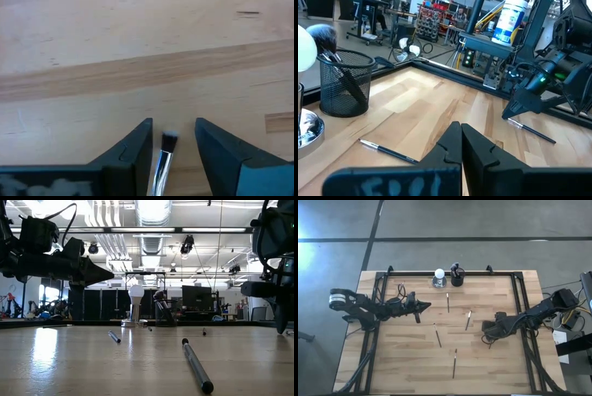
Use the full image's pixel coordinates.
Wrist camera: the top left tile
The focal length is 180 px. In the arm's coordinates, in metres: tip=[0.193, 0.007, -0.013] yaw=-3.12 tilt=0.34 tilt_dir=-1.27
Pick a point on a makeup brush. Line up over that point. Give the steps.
Makeup brush: at (165, 155)
Where the gripper would land: (178, 125)
Gap right in the image ≈ -0.008 m
Gap up in the image ≈ -0.019 m
Image right, in the arm's axes = (cos(yaw), sin(yaw)) = (cos(-3.12), sin(-3.12)) = (-1.000, -0.022)
Image up, in the arm's axes = (-sin(yaw), cos(yaw)) = (0.022, -1.000)
Move = gap right × image right + gap up × image up = -0.008 × (-1.000, -0.022) + (-0.019) × (0.022, -1.000) = (0.008, 0.019) m
Goal = tip + move = (0.193, 0.007) + (0.008, 0.019) = (0.201, 0.026) m
Length of the move = √(0.008² + 0.019²) = 0.021 m
Lined up before the move (within 0.02 m)? 0.021 ≥ 0.02, so no
